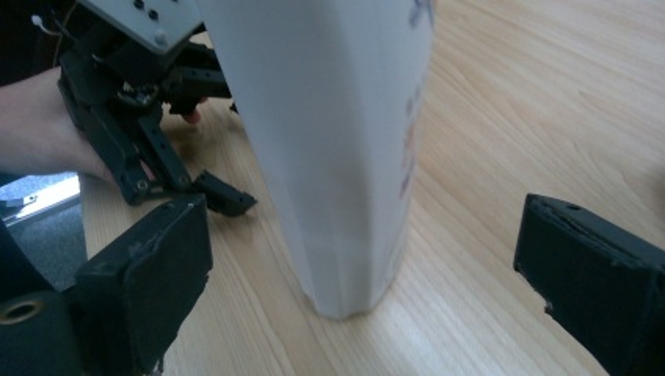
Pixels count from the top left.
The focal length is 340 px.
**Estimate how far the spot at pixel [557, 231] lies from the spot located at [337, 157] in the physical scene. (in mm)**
About 57 mm apart.

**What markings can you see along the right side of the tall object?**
Blurry purplish and brownish printed markings

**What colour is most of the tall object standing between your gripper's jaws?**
White

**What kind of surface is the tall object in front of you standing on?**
It is standing on a light wooden tabletop.

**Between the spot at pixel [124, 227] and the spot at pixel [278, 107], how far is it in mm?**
About 208 mm apart.

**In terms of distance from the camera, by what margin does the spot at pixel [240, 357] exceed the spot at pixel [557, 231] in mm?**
Something like 104 mm.

